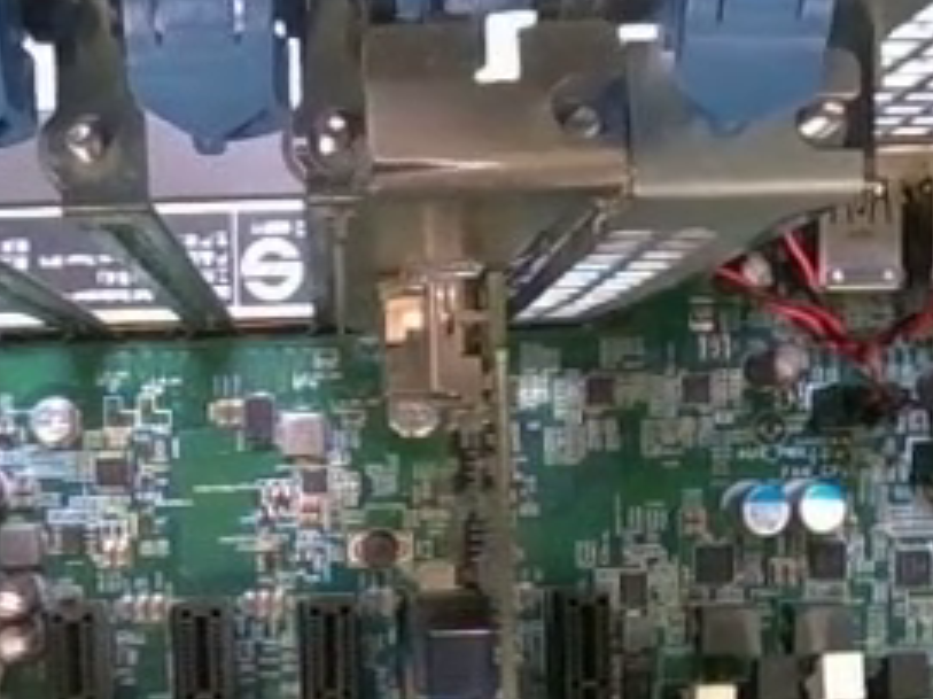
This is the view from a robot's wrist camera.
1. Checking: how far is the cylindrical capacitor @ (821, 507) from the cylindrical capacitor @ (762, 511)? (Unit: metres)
0.010
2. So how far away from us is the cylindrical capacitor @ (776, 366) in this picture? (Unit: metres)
0.213
